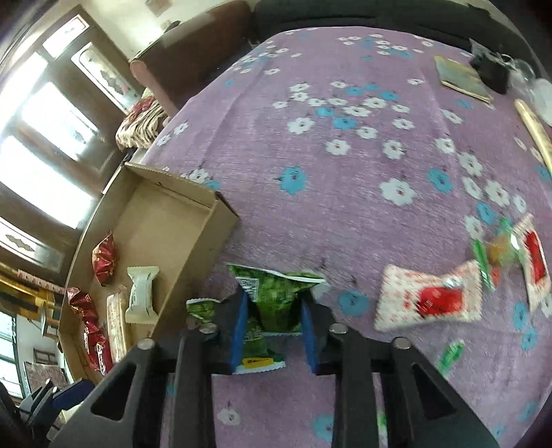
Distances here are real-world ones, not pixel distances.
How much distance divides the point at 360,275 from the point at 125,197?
0.299 meters

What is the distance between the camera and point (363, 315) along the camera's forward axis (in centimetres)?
11.6

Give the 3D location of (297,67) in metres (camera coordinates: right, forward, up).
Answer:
(0.037, 0.252, 0.255)

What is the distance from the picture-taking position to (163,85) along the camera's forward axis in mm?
833

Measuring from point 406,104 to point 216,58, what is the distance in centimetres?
134.3

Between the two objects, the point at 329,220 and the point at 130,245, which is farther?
the point at 130,245

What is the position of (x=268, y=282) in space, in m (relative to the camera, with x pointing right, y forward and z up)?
(-0.003, 0.111, -0.026)

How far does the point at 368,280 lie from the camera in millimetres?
123

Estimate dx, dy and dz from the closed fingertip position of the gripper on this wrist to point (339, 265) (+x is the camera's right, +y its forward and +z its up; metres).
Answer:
(0.042, 0.005, 0.015)

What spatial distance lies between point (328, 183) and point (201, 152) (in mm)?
156

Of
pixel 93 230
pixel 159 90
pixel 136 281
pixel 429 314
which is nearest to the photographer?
pixel 429 314

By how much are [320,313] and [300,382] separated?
64 mm

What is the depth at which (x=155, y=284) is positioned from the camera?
0.177 metres

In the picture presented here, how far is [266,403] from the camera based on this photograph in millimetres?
112

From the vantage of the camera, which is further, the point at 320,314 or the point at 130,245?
the point at 130,245

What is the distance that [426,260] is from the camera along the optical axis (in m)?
0.112

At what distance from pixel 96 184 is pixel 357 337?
10.138 feet

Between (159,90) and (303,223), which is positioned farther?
(159,90)

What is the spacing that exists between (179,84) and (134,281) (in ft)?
4.034

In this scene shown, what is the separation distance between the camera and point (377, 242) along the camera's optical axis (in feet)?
0.425

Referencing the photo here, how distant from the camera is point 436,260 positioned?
0.359ft

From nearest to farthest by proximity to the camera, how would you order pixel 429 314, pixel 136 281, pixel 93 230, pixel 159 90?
pixel 429 314 < pixel 136 281 < pixel 93 230 < pixel 159 90

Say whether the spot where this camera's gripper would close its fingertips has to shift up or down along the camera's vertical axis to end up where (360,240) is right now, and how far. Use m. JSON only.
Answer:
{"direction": "up", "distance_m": 0.032}

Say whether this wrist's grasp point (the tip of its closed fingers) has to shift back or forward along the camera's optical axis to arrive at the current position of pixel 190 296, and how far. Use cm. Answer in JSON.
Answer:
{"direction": "forward", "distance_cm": 2.1}

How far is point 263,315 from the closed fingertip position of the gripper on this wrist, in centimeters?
2.6

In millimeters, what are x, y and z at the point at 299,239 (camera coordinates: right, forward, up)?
(19, 150, -4)

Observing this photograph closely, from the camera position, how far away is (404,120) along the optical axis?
0.505 ft
